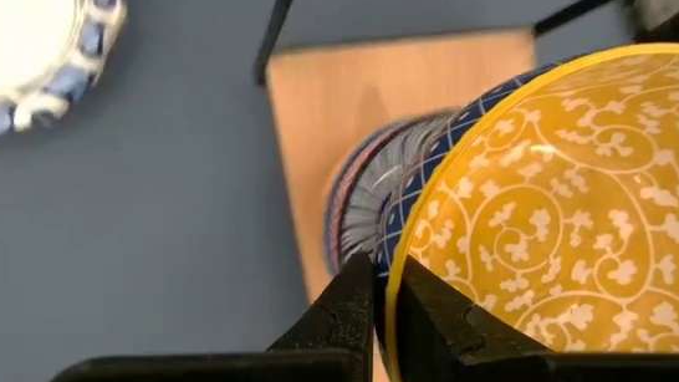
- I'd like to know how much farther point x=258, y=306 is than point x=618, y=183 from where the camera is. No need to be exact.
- The gap is 6 inches.
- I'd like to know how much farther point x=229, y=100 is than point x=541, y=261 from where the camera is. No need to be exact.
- The gap is 5 inches.
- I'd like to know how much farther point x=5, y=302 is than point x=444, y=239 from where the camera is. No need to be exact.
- The gap is 4 inches.
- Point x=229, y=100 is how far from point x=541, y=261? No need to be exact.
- ~9 inches
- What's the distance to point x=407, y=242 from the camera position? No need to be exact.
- Roughly 3 inches from the viewpoint.
